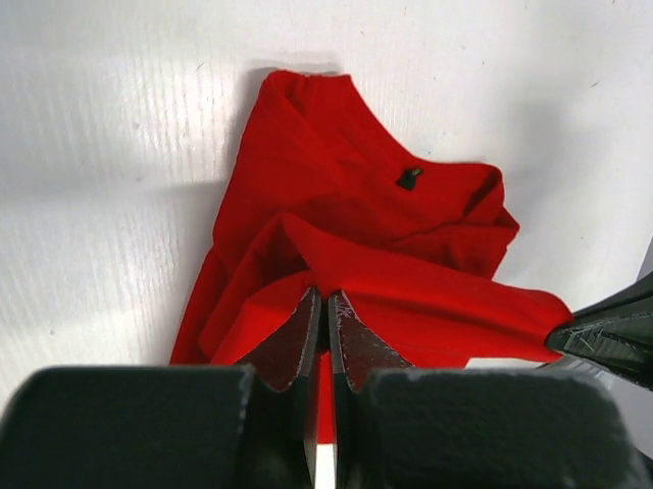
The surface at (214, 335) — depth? 0.212 metres from the camera.
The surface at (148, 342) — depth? 0.218 metres from the camera.
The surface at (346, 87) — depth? 0.219 metres from the camera.
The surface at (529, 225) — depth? 0.385 metres from the camera.
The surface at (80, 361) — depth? 0.202 metres from the camera.
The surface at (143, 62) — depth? 0.169 metres from the camera.
